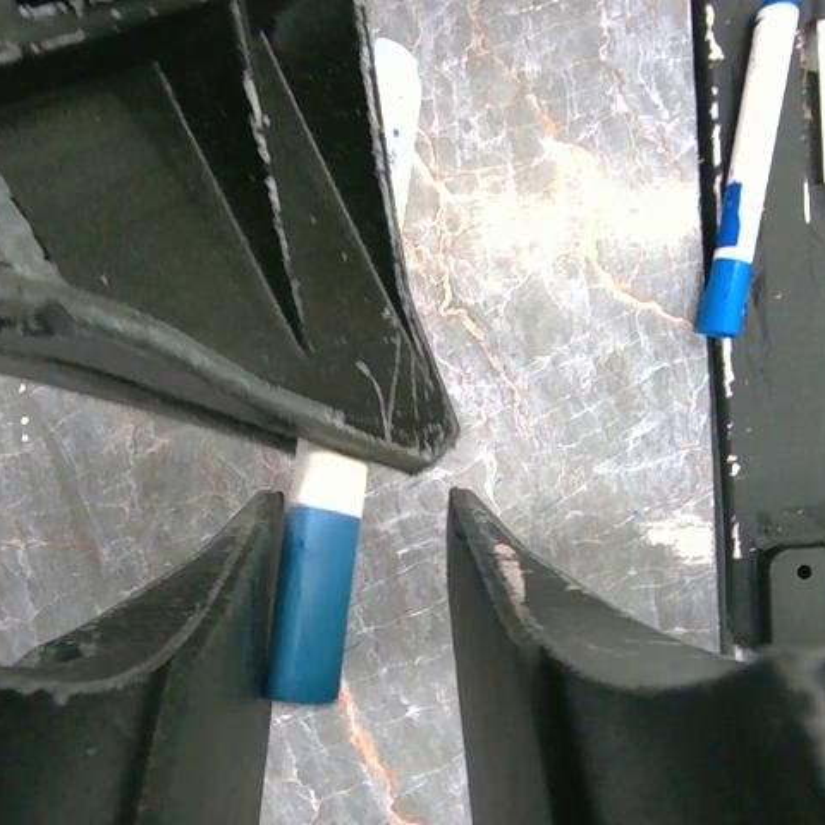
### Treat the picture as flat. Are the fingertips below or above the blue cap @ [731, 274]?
In the picture, the fingertips are below the blue cap @ [731, 274].

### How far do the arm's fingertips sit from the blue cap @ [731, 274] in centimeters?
Something like 22.5 cm.

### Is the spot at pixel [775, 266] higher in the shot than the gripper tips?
Yes.

